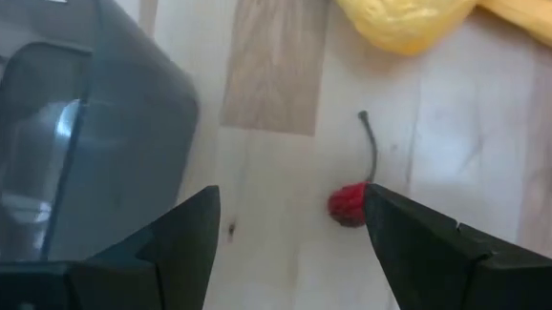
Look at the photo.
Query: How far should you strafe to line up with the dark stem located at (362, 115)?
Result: 35 millimeters right.
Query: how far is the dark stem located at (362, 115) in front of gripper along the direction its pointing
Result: Approx. 40 millimeters.
